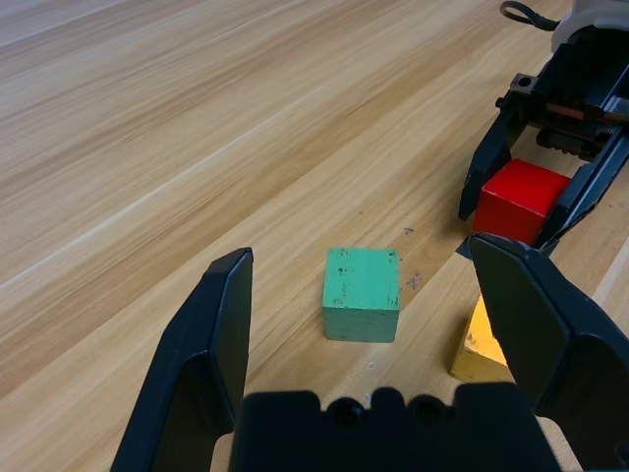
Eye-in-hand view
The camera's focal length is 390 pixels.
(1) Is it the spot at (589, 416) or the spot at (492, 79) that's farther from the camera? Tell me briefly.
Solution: I'd go with the spot at (492, 79).
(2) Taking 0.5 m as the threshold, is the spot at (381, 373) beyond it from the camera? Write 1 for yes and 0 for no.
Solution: 0
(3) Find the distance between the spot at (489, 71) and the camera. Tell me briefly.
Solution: That's 0.394 m.
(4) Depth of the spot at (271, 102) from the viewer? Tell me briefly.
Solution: Around 0.377 m.
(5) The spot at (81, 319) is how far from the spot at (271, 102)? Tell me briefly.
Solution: Somewhere around 0.251 m.
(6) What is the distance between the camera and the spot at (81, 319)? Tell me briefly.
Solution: About 0.233 m from the camera.
